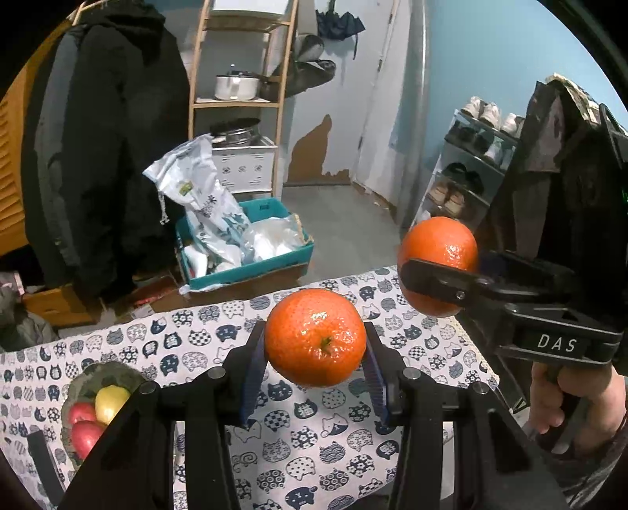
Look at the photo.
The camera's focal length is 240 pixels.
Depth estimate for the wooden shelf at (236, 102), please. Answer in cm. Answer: About 58.0 cm.
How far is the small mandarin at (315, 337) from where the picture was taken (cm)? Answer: About 8.8 cm.
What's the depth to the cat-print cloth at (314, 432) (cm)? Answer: About 30.6 cm.
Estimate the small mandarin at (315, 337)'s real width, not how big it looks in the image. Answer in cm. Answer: About 4.3 cm.
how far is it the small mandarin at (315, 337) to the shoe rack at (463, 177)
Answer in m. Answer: About 1.252 m.
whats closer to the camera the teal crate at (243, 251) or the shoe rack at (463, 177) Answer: The teal crate.
